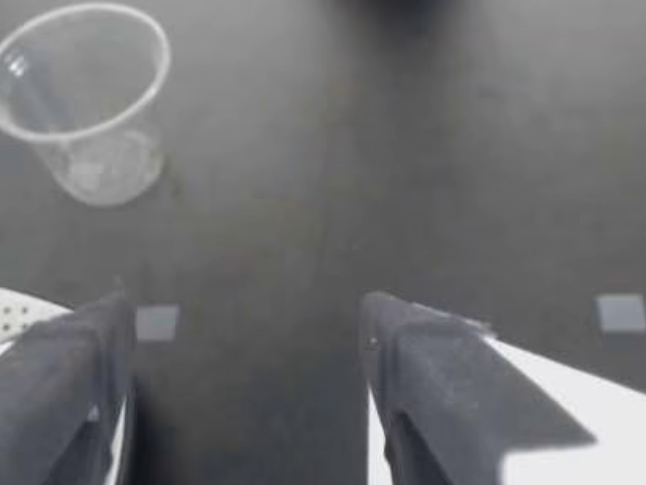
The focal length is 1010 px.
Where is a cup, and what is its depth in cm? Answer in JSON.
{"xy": [76, 93], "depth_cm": 53.2}
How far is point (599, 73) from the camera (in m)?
0.523
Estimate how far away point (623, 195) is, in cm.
48.0
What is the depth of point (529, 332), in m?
0.447
